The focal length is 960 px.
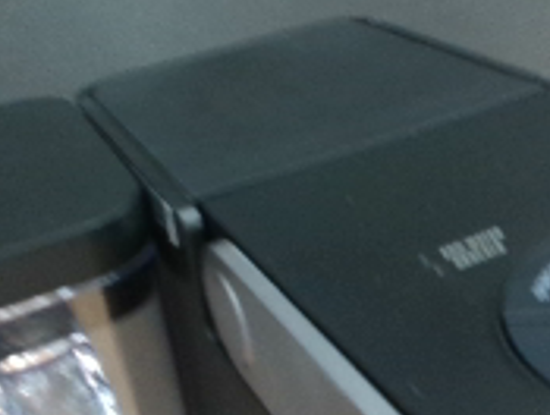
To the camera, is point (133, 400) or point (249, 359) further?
point (133, 400)

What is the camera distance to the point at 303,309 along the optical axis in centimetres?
18.9

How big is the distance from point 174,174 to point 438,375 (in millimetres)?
115

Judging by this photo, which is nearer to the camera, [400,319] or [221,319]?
[400,319]

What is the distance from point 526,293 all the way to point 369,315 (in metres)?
0.029

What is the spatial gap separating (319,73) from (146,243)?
0.311ft

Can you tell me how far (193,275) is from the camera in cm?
24.0

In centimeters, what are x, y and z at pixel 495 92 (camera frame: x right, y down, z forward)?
(6.3, -3.3, 27.3)

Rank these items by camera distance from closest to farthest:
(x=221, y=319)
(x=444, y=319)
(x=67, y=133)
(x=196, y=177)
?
(x=444, y=319) → (x=221, y=319) → (x=196, y=177) → (x=67, y=133)

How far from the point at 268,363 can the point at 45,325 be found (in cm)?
6.7

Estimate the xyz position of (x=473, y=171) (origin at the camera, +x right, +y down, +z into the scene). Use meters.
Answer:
(0.047, -0.009, 0.230)

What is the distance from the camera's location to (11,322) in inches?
9.31

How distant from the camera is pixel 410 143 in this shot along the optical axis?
0.250 meters

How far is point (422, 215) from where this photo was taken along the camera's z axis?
0.702ft

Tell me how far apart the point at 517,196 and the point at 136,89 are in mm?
157

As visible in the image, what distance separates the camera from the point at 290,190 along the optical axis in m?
0.235

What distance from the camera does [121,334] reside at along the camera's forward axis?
0.250 m

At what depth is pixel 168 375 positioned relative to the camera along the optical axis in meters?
0.266

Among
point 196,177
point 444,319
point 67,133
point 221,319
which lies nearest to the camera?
point 444,319

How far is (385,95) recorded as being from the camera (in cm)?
28.5

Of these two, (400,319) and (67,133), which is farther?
(67,133)

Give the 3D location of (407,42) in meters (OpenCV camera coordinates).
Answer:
(0.045, -0.057, 0.328)

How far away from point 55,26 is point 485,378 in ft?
1.062
